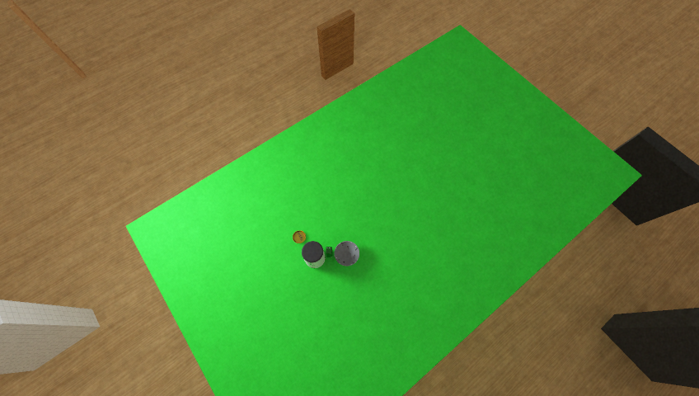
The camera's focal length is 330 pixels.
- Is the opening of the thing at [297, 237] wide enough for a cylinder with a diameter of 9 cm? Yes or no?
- no
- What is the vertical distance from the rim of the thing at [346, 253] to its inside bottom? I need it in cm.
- about 4 cm
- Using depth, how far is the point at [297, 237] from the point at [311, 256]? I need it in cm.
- about 16 cm
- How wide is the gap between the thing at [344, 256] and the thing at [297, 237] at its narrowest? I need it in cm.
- about 13 cm
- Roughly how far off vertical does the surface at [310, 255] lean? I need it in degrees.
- about 89°
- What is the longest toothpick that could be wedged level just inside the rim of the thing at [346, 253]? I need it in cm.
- about 9 cm
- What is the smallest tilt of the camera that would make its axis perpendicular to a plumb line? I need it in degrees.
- about 68°
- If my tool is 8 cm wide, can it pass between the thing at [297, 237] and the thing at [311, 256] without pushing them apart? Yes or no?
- no
